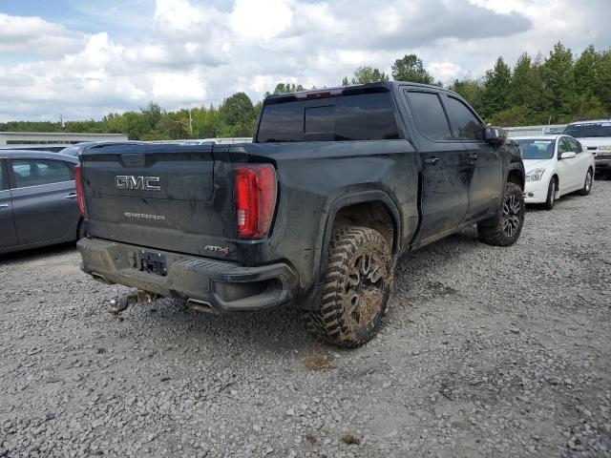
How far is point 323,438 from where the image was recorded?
103 inches

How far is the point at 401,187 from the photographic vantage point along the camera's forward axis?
3877 mm

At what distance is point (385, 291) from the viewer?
12.5 ft

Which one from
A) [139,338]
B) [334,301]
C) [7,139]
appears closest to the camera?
[334,301]

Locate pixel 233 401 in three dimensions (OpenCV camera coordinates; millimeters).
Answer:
(-437, 1045, 3004)

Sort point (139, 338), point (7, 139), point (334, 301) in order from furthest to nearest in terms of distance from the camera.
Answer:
point (7, 139) → point (139, 338) → point (334, 301)

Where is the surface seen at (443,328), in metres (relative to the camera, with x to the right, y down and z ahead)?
(1.09, 0.79, 3.93)

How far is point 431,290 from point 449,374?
173cm

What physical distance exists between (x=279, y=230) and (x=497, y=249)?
4297mm

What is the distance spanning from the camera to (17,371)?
343 centimetres

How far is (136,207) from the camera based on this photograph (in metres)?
3.36

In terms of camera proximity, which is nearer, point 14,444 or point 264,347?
point 14,444

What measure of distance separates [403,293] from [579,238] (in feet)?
11.5

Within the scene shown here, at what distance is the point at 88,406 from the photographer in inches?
117

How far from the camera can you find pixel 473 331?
3846 millimetres

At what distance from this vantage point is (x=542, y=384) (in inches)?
119

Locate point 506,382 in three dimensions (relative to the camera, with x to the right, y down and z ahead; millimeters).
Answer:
(1244, 949, 3066)

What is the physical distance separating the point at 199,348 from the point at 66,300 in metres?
1.98

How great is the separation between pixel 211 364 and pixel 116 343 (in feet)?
2.99

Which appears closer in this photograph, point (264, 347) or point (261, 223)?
point (261, 223)

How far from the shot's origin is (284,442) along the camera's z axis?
2.60 metres

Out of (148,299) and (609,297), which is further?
(609,297)

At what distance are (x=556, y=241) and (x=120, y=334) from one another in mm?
5566
